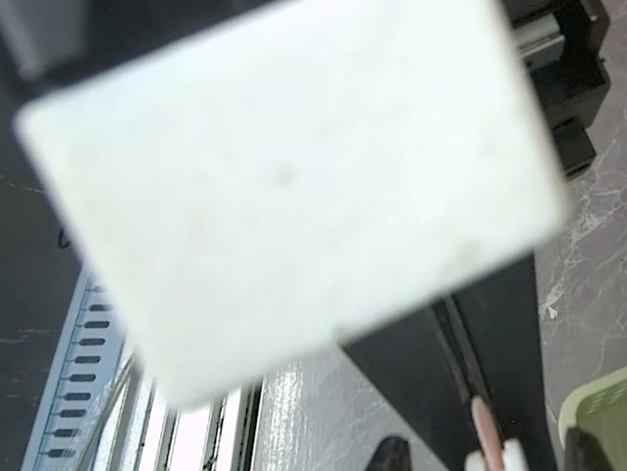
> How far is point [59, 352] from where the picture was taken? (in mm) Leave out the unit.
502
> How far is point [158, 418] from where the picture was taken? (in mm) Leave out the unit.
468
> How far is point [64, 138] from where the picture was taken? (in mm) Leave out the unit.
41
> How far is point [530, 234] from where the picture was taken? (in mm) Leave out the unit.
40
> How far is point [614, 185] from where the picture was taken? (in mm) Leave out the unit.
423
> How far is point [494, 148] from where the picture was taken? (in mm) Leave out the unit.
38
